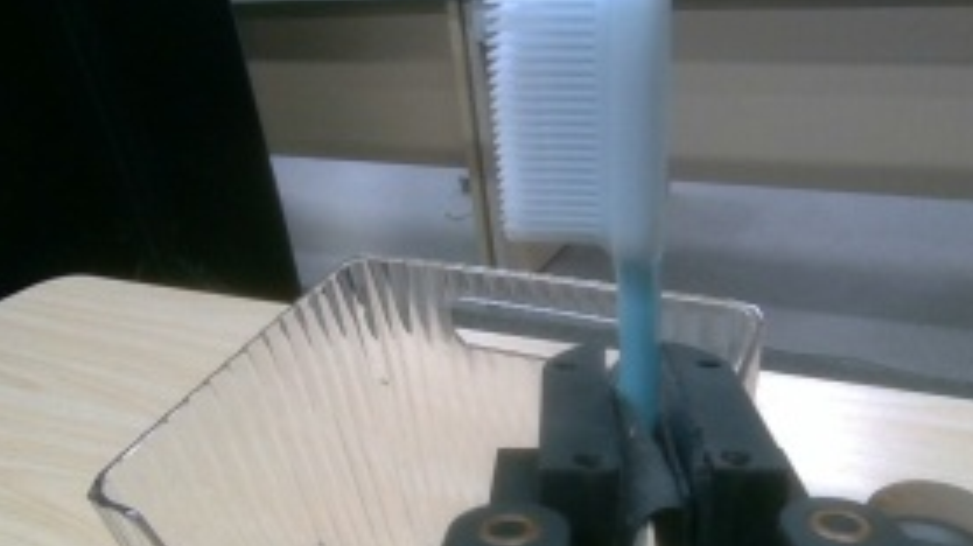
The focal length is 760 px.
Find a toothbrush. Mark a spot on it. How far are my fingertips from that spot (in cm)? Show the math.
Where the fingertips would meet: at (622, 401), depth ≈ 11.2 cm
Toothbrush: at (575, 12), depth ≈ 8.0 cm
Forward = object depth - fingertip depth = 8.0 - 11.2 = -3.2 cm
Right of the fingertips ≈ -0.7 cm
Down from the fingertips ≈ -4.3 cm
Distance = sqrt(forward^2 + right^2 + down^2) = sqrt((-3.2)^2 + (-0.7)^2 + (-4.3)^2) = 5.4 cm
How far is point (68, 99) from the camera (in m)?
1.20
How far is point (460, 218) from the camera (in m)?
2.23
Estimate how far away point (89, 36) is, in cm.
115.8
